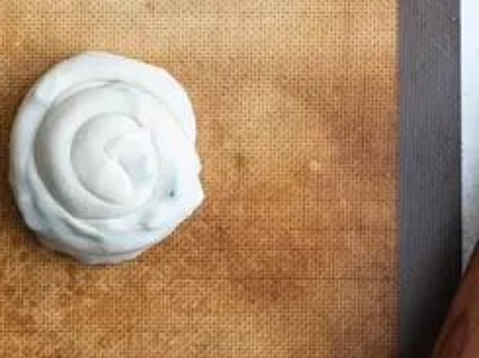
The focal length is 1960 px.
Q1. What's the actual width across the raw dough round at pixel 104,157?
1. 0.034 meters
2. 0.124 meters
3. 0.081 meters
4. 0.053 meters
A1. 3

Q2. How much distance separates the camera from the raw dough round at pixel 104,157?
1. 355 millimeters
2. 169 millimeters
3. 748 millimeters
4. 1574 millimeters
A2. 3

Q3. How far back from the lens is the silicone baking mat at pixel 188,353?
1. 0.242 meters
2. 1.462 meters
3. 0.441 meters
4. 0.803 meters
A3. 4

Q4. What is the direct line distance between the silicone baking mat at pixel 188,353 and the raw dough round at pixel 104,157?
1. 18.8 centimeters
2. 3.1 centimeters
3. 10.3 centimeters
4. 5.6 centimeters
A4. 3

